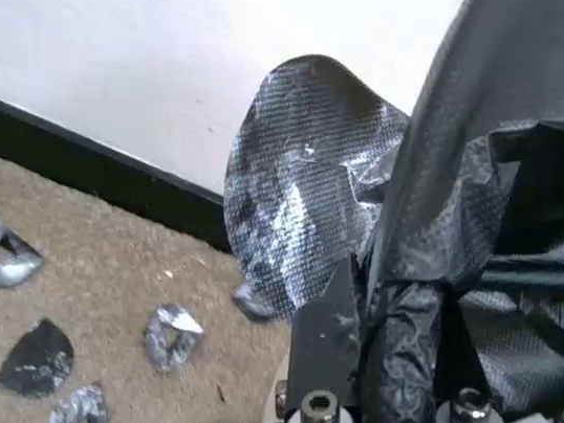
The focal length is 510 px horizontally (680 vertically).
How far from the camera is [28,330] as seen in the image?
0.476 metres

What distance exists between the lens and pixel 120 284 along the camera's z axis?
53.5 centimetres

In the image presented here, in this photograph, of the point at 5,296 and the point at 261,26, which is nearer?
the point at 261,26

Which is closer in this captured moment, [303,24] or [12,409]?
[303,24]

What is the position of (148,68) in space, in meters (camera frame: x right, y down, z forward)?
(-0.089, -0.072, 0.357)

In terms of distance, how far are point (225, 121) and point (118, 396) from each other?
0.225m

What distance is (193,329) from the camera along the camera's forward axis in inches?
20.91

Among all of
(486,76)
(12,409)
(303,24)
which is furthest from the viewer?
(12,409)

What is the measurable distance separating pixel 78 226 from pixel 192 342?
0.156 meters

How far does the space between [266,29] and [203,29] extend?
0.040 metres

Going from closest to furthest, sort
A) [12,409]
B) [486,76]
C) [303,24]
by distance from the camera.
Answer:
1. [486,76]
2. [303,24]
3. [12,409]

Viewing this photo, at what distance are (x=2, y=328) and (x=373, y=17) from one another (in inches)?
15.09

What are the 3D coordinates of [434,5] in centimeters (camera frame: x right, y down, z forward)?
(9.0, -9.1, 29.7)

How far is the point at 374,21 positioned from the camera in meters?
0.307

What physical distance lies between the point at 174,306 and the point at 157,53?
0.243 meters

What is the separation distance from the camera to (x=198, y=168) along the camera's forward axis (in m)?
0.403

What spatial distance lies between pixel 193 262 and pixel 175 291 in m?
0.038

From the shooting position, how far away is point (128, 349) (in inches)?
19.62

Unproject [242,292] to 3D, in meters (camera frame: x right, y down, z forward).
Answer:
(-0.042, 0.069, 0.571)

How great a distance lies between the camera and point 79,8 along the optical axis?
0.339 metres

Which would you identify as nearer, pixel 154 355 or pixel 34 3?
pixel 34 3

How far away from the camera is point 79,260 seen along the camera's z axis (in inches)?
21.10

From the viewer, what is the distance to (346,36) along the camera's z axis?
1.043 ft
